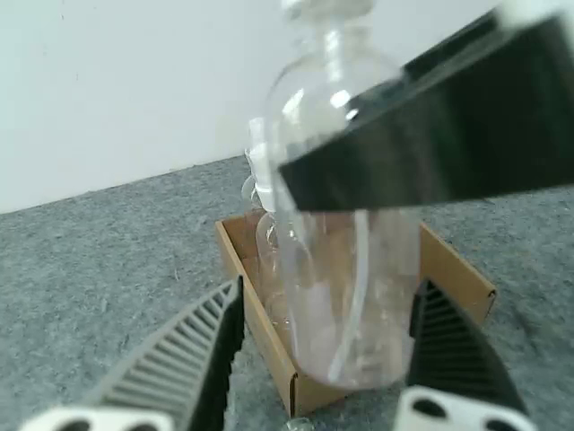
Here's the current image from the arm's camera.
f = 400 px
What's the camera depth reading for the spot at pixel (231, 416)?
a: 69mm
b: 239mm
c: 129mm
b
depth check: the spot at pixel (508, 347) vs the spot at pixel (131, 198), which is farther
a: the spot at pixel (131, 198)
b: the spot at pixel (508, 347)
a
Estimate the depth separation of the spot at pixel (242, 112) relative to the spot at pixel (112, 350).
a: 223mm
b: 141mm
a
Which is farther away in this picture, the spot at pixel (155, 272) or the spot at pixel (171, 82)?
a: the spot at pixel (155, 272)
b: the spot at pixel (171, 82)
b
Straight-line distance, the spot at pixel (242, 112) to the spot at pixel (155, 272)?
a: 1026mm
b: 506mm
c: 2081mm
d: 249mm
d
